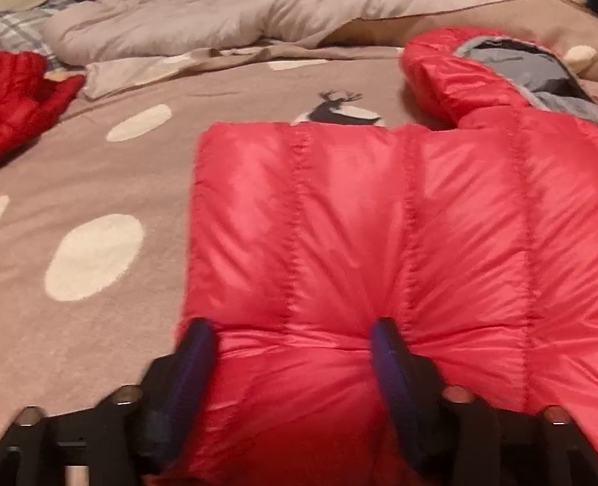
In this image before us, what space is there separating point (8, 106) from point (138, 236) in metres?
0.368

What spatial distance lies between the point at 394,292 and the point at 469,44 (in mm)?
262

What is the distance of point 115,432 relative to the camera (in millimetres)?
62

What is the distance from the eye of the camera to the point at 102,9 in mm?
627

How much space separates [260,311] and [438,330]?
0.194 ft

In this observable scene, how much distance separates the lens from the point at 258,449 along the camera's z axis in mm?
93

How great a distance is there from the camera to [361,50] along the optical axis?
35.9 cm

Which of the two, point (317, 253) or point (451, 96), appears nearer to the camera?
point (317, 253)

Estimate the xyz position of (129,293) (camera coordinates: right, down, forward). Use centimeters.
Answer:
(-8.4, 2.5, 16.2)

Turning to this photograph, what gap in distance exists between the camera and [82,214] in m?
0.216

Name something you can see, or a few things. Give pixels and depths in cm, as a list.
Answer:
- duvet (211, 7): 52.2 cm

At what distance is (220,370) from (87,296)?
0.099 m

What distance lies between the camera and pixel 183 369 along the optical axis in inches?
3.46

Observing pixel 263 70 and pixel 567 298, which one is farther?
pixel 263 70

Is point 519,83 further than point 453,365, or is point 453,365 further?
point 519,83

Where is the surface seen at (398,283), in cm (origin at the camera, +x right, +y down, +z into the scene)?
(3.3, 1.4, 11.7)

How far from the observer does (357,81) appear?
30.8 cm

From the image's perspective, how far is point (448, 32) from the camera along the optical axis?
0.884ft
